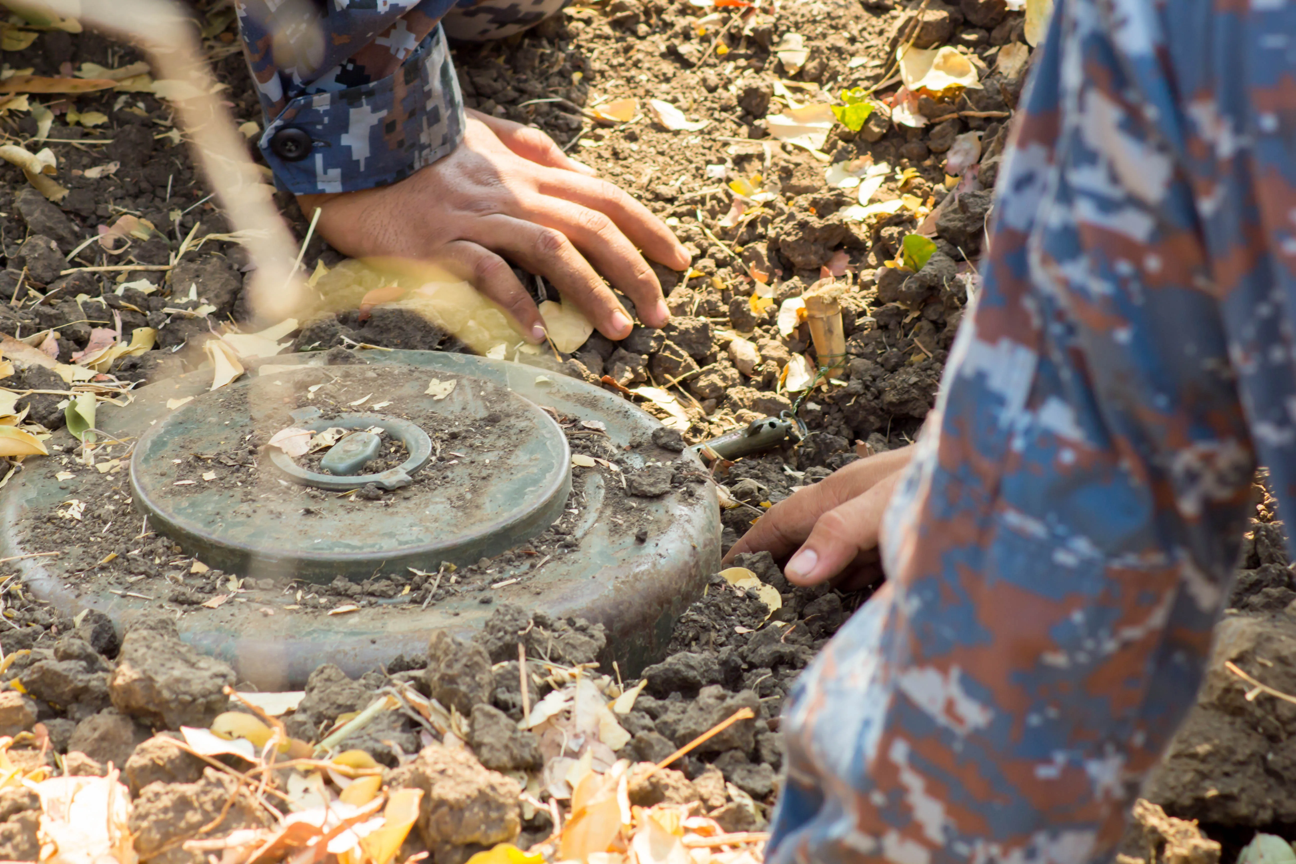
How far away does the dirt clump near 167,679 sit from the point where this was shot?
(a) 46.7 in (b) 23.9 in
b
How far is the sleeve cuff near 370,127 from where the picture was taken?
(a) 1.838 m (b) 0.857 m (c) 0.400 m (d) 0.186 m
b
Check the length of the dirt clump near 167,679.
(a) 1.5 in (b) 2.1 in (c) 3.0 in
b
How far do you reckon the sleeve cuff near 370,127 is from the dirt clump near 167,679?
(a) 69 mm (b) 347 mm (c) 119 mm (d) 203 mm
b
